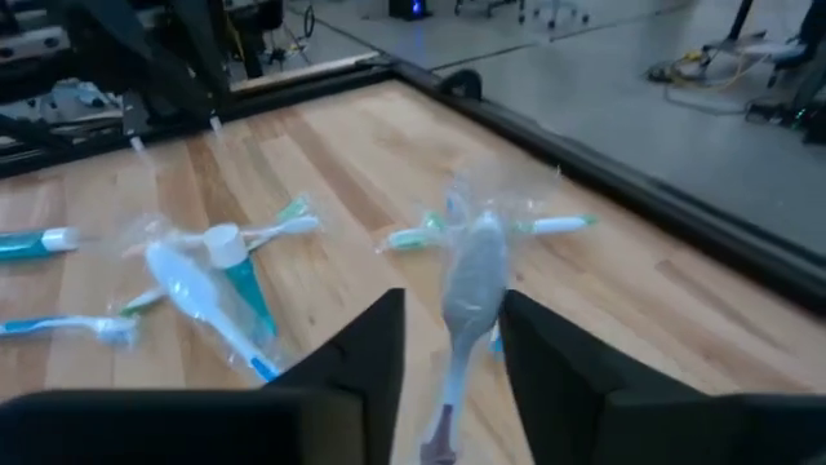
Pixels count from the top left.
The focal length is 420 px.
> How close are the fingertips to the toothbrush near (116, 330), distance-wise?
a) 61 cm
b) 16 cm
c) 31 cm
c
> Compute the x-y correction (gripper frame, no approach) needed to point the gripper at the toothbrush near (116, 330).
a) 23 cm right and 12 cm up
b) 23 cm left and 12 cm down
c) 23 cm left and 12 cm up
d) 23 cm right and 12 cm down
b
